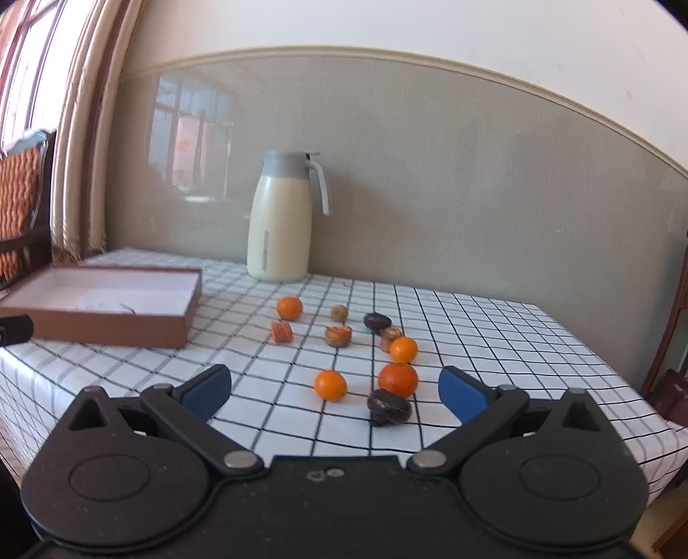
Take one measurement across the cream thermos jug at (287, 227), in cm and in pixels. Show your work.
Physical span ~ 27.3 cm
Edges: (283, 282), (295, 151)
Apparent span = sqrt((295 - 283)**2 + (282 - 151)**2) = 132 px
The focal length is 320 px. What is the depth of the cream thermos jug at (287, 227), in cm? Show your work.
Depth = focal length * physical span / apparent span = 320 * 27.3 / 132 = 66.2 cm
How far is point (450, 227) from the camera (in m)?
0.723
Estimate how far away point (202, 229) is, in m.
0.789
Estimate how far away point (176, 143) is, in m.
0.733
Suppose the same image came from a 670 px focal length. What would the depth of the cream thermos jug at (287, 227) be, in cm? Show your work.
Depth = focal length * physical span / apparent span = 670 * 27.3 / 132 = 138.6 cm
